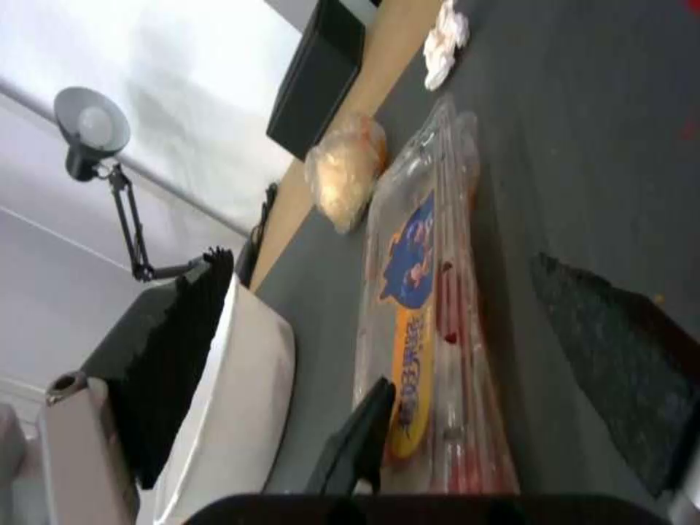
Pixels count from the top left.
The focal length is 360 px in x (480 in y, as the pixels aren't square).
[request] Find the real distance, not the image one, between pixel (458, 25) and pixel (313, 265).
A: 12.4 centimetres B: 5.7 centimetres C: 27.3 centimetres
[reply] C
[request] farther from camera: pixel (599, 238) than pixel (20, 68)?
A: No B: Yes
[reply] A
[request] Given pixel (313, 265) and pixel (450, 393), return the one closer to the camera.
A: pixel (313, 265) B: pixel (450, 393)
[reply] B
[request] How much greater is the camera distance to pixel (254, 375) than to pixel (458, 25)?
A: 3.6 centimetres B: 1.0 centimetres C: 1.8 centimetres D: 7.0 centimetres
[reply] D
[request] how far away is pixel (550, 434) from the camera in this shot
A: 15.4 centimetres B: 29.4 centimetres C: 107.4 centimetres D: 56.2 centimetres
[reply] A
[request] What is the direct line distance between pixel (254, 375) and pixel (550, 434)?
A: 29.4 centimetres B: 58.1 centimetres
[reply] A
